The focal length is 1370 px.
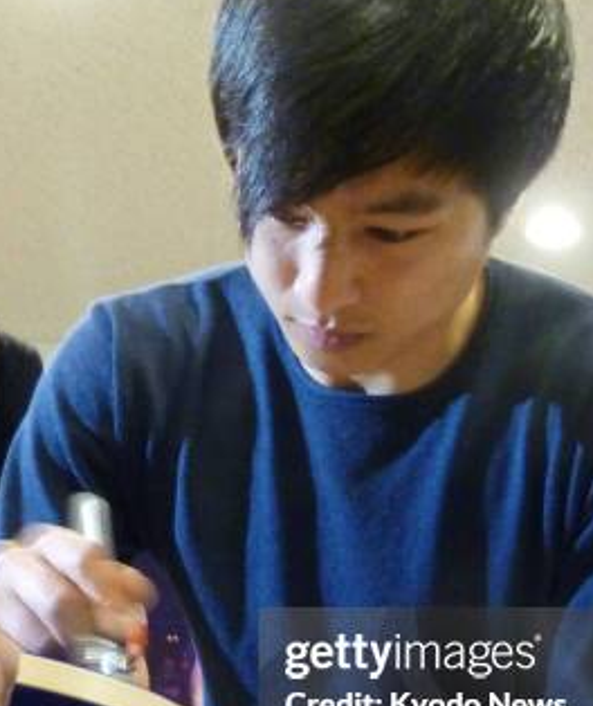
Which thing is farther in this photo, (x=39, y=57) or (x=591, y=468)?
(x=39, y=57)

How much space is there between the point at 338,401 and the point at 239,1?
206 millimetres

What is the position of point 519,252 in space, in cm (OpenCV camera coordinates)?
(36, -16, 223)

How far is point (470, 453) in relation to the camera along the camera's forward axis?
71 cm

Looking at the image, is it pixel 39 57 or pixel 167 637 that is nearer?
pixel 167 637

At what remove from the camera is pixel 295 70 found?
62 cm

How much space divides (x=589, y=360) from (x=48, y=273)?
1.53m

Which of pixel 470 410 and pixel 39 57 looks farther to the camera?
pixel 39 57

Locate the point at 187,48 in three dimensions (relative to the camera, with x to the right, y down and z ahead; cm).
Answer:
(-15, -42, 191)

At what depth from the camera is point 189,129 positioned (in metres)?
2.03

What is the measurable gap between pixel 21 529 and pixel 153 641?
9 cm

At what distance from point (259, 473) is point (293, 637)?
0.29 ft

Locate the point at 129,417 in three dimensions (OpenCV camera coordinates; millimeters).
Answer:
(-90, 34, 734)

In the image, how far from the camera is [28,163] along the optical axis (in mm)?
2076

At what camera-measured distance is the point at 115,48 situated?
189 cm

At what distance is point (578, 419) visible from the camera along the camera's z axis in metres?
0.70

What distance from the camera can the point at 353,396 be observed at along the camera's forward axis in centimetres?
72

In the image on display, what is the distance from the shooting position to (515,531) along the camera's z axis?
70cm

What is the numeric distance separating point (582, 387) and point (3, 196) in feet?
5.08

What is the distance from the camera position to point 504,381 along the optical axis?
28.4 inches

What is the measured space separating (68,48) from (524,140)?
4.33ft
